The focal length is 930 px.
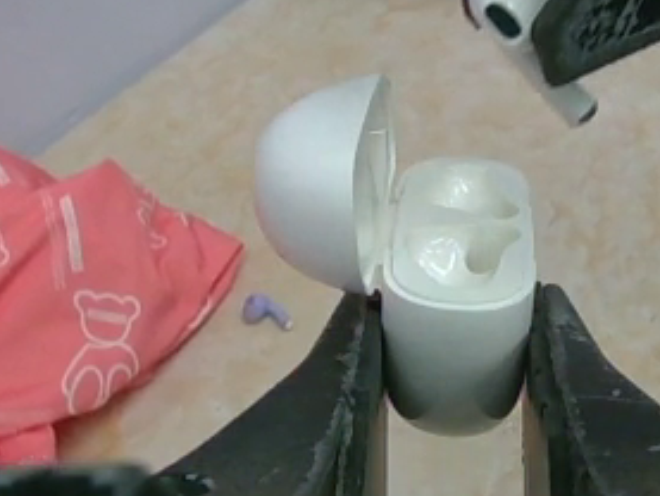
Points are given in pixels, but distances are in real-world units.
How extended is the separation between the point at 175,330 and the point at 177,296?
0.019 metres

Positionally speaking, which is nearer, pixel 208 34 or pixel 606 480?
pixel 606 480

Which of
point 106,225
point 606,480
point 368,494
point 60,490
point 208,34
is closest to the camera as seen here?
point 60,490

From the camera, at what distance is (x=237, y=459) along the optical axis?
8.6cm

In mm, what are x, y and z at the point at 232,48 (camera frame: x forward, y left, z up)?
(815, 83, 173)

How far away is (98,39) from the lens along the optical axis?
0.773 meters

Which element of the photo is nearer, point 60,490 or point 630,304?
point 60,490

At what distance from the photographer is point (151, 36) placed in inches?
32.19

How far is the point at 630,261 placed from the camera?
20.13 inches

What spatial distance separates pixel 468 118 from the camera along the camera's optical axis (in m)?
0.658

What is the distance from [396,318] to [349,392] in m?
0.019

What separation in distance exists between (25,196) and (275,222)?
432 millimetres

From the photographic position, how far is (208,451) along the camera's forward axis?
90mm

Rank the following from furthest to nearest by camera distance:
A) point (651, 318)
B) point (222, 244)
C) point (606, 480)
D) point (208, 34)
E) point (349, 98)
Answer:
point (208, 34) > point (222, 244) > point (651, 318) > point (349, 98) > point (606, 480)

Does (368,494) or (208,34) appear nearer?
(368,494)

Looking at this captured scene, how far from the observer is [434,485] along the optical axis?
42.9 centimetres

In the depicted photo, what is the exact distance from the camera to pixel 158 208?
0.569 meters

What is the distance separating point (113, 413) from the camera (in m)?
0.507

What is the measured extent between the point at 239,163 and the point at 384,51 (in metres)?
0.173

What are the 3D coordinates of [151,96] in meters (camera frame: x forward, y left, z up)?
(0.775, 0.143, 0.124)

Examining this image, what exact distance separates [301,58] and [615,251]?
355mm

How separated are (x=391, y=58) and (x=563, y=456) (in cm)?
67.8

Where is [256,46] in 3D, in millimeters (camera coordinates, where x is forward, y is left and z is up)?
(812, 62, 174)
